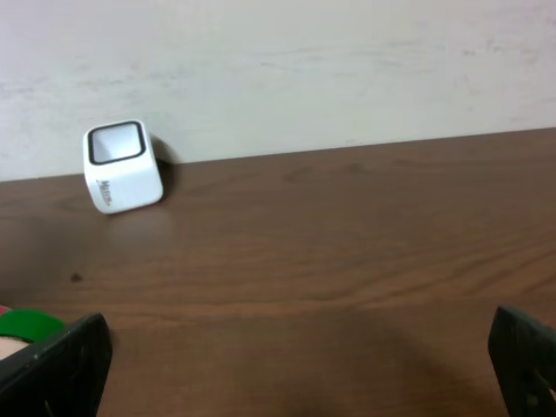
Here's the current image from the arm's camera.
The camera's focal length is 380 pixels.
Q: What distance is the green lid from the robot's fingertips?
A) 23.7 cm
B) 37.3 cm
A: A)
